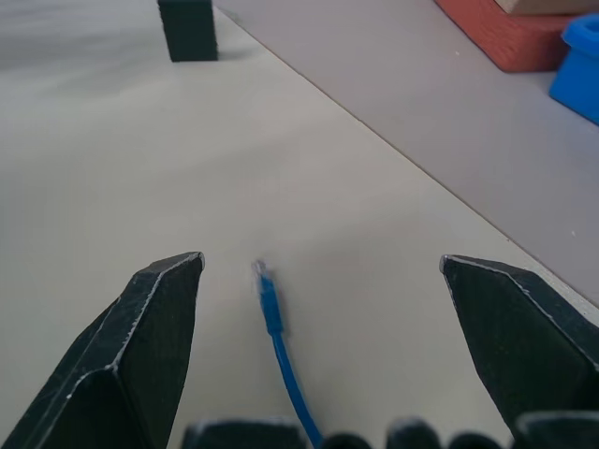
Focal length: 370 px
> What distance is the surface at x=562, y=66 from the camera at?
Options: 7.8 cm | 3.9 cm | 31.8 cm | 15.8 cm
31.8 cm
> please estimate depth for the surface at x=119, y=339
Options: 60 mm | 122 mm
60 mm
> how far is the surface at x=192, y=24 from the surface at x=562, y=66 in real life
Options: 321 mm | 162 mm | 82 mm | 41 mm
321 mm
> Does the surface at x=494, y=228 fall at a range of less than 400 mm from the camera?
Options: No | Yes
Yes
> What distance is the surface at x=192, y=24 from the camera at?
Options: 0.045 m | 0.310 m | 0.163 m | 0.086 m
0.310 m
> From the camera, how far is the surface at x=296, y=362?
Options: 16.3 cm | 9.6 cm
16.3 cm
